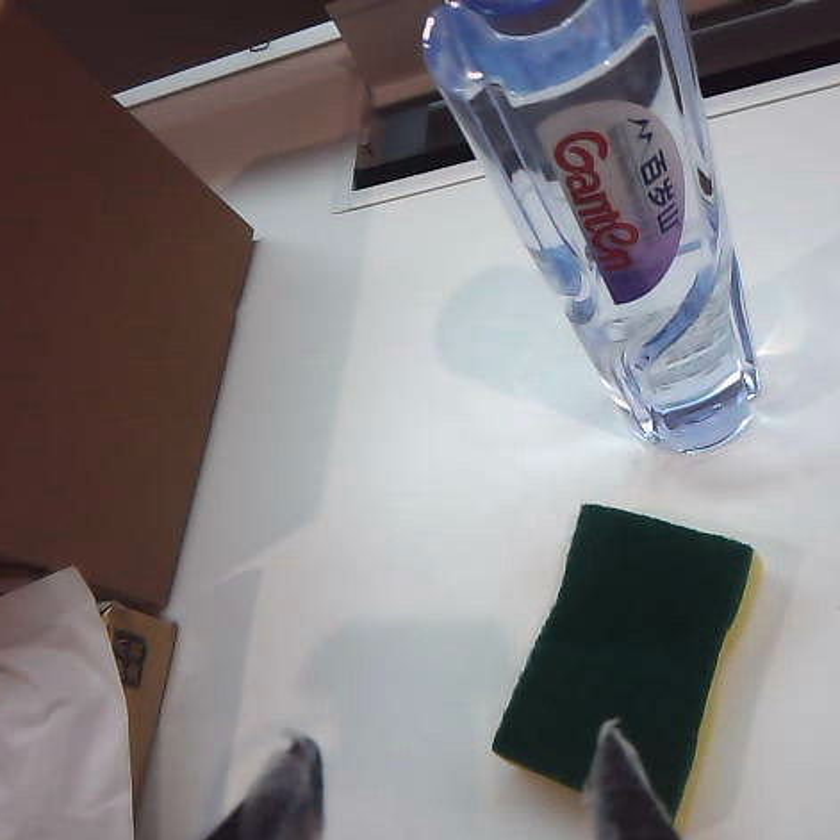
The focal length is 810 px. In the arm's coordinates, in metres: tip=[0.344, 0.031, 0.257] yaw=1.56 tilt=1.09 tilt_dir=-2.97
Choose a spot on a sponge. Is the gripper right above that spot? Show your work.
Sponge: pixel (648, 598)
Where the gripper would land: (735, 838)
Error right in the image ≈ -0.020 m
Error up in the image ≈ 0.078 m
Image right, in the arm's axes = (cos(yaw), sin(yaw)) = (cos(1.56), sin(1.56)) = (0.011, 1.000)
Image up, in the arm's axes = (-sin(yaw), cos(yaw)) = (-1.000, 0.011)
Move = error right · image right + error up · image up = -0.020 · (0.011, 1.000) + 0.078 · (-1.000, 0.011) = (-0.078, -0.019) m
New position = tip + move = (0.344, 0.031) + (-0.078, -0.019) = (0.266, 0.012) m
Distance to move = √((-0.078)² + (-0.019)²) = 0.080 m
Lined up (within 0.02 m)? 0.080 ≥ 0.02, so no
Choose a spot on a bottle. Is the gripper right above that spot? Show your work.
Bottle: pixel (573, 97)
Where the gripper would land: (735, 838)
Error right in the image ≈ 0.005 m, ignoring height (the point only appears left of the landing spot because of the viewpoint)
Error up in the image ≈ 0.139 m
Image right, in the arm's axes = (cos(yaw), sin(yaw)) = (cos(1.56), sin(1.56)) = (0.011, 1.000)
Image up, in the arm's axes = (-sin(yaw), cos(yaw)) = (-1.000, 0.011)
Move = error right · image right + error up · image up = 0.005 · (0.011, 1.000) + 0.139 · (-1.000, 0.011) = (-0.139, 0.007) m
New position = tip + move = (0.344, 0.031) + (-0.139, 0.007) = (0.205, 0.038) m
Distance to move = √((-0.139)² + 0.007²) = 0.139 m
Lined up (within 0.02 m)? 0.139 ≥ 0.02, so no
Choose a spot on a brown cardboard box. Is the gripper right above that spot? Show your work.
Brown cardboard box: pixel (102, 263)
Where the gripper would land: (735, 838)
Error right in the image ≈ -0.261 m
Error up in the image ≈ 0.238 m
Image right, in the arm's axes = (cos(yaw), sin(yaw)) = (cos(1.56), sin(1.56)) = (0.011, 1.000)
Image up, in the arm's axes = (-sin(yaw), cos(yaw)) = (-1.000, 0.011)
Move = error right · image right + error up · image up = -0.261 · (0.011, 1.000) + 0.238 · (-1.000, 0.011) = (-0.241, -0.258) m
New position = tip + move = (0.344, 0.031) + (-0.241, -0.258) = (0.103, -0.227) m
Distance to move = √((-0.241)² + (-0.258)²) = 0.353 m
Lined up (within 0.02 m)? 0.353 ≥ 0.02, so no
